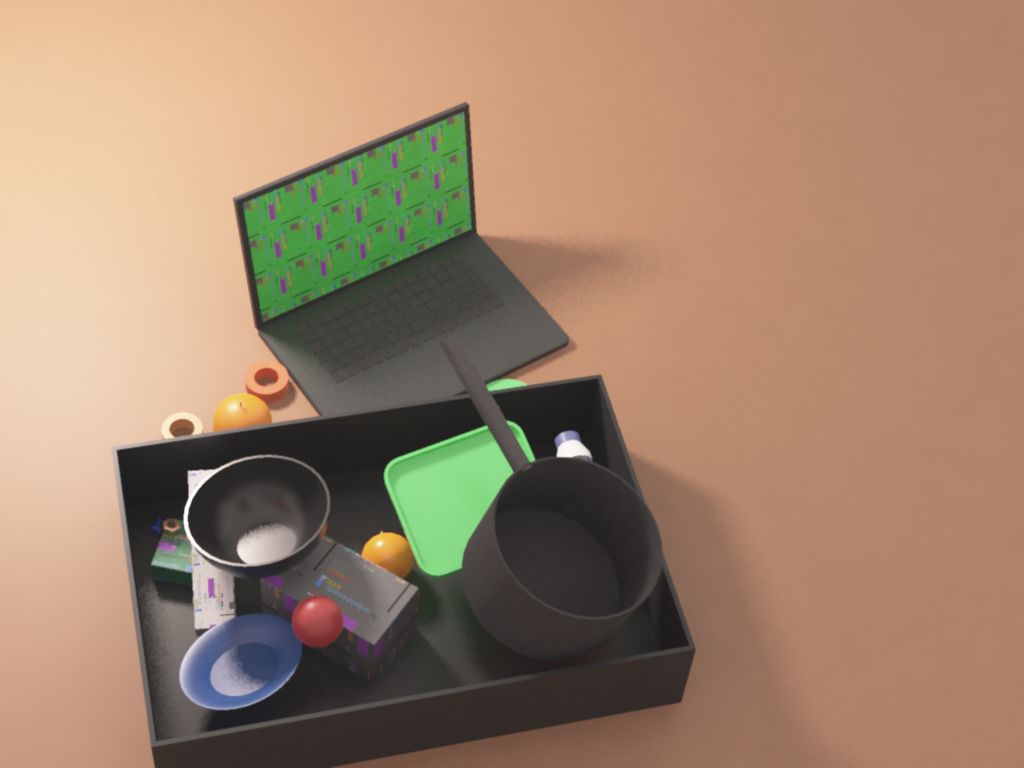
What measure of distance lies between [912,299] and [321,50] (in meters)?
0.962

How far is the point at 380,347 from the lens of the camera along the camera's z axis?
8.024 feet

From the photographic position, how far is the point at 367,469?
2.332 meters

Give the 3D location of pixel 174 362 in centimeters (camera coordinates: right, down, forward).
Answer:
(-44.0, -2.8, 242.4)

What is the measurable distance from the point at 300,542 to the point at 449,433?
0.876ft

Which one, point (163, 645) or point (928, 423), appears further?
point (928, 423)

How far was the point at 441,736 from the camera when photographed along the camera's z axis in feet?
6.826

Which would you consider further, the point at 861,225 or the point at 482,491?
the point at 861,225

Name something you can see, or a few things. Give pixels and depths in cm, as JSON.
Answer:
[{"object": "laptop", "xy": [385, 273], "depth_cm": 253.0}, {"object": "bowl", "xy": [258, 516], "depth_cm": 217.5}]

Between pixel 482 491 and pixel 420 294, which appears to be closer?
pixel 482 491

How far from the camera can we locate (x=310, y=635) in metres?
2.040

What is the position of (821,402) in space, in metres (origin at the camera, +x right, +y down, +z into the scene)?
(0.408, 0.024, 2.452)

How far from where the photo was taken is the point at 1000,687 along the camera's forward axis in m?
2.197

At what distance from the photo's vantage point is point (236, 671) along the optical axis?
2080 millimetres

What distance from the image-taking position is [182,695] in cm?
211.7

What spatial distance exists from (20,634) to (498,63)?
1167 millimetres

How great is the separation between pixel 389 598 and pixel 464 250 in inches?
24.71

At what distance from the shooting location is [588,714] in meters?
2.124
